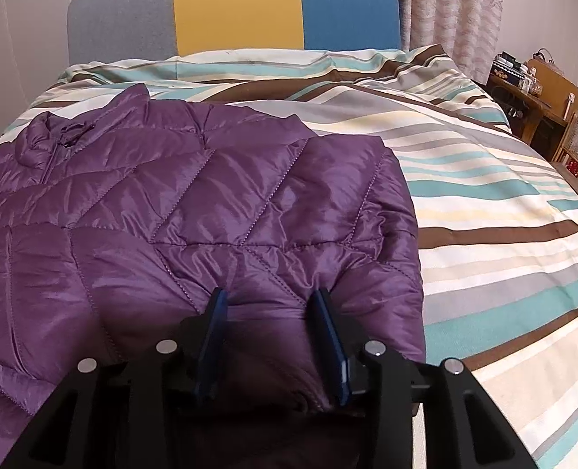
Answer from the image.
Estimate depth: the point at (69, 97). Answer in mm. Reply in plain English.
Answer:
Estimated at 430 millimetres.
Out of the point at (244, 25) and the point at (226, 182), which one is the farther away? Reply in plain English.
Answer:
The point at (244, 25) is further away.
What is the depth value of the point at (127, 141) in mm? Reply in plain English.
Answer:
About 185 millimetres from the camera.
